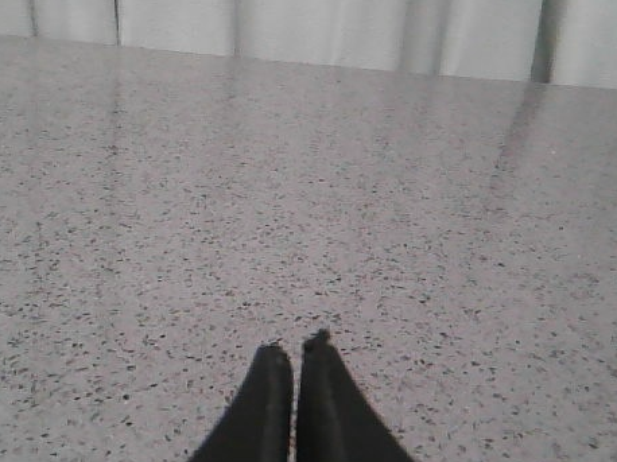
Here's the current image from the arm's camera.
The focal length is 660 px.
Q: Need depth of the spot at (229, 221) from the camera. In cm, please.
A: 33.3 cm
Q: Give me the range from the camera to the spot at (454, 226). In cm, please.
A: 35.7 cm
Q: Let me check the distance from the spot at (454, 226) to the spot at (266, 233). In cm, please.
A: 10.4 cm
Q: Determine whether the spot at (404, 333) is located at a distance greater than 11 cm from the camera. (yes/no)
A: Yes
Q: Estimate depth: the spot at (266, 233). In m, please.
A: 0.327 m
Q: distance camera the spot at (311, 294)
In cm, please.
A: 28.5 cm
